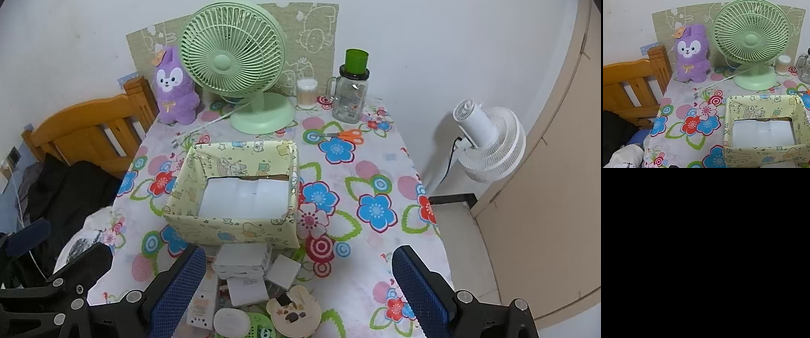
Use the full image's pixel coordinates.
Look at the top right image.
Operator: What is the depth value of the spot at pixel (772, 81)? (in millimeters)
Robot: ~559 millimeters.
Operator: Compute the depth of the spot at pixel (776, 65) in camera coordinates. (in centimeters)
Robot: ~61.0 centimeters.
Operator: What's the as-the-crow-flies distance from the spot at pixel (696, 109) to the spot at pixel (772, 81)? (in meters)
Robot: ~0.305 meters.
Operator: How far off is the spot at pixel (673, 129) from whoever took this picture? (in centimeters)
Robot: ~46.3 centimeters.
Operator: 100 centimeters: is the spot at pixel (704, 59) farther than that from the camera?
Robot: No.
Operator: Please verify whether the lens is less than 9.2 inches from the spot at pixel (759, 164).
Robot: No.
